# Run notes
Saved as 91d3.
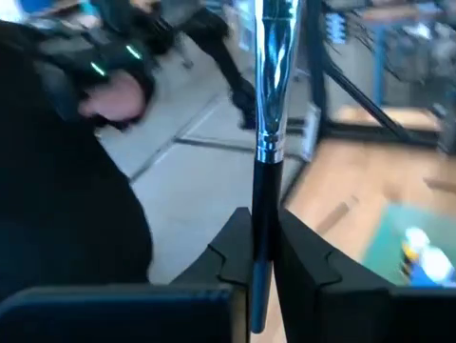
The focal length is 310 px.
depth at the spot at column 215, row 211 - 6.6 ft
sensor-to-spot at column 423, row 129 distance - 2.6 ft
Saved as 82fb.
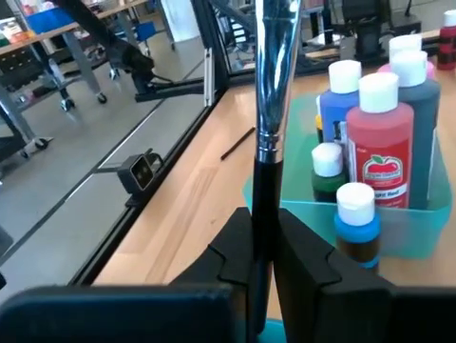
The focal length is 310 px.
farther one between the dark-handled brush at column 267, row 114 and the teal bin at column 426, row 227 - The teal bin
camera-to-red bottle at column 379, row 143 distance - 0.8 ft
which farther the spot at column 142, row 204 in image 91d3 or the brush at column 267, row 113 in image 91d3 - The spot at column 142, row 204 in image 91d3
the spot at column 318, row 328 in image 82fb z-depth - 0.2 ft
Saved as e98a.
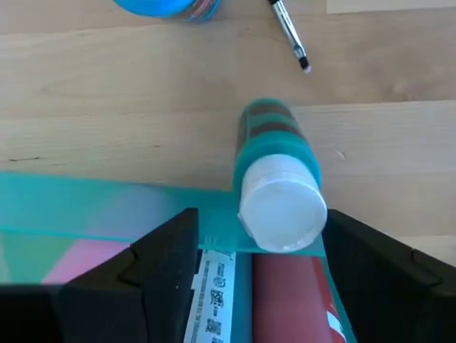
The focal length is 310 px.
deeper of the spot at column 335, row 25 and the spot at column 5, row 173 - The spot at column 5, row 173
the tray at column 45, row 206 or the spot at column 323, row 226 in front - The spot at column 323, row 226
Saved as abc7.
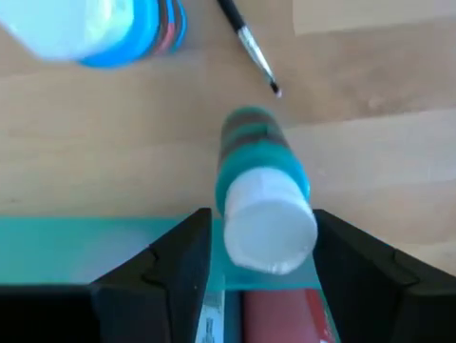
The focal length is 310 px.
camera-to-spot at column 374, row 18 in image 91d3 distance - 5.7 ft
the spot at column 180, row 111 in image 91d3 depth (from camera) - 11.1 ft
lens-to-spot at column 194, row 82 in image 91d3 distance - 13.0 ft
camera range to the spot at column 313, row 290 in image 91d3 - 0.2 ft
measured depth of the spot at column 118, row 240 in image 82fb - 1.4 ft
